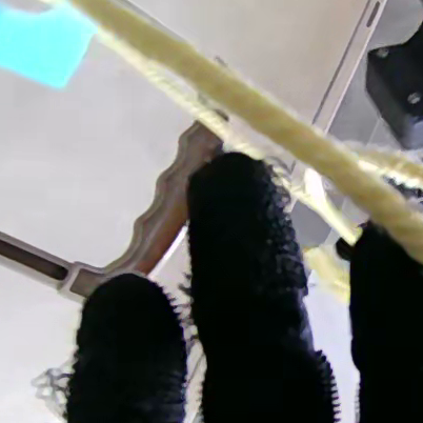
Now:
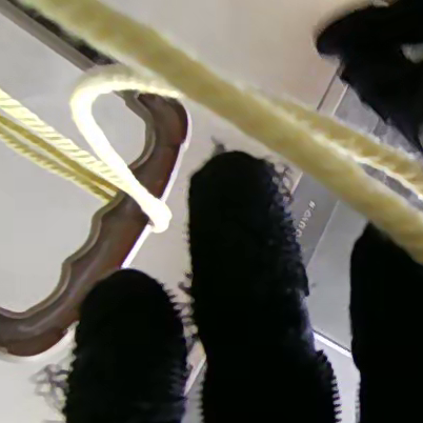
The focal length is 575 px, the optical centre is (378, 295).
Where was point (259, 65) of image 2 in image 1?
[284, 22]
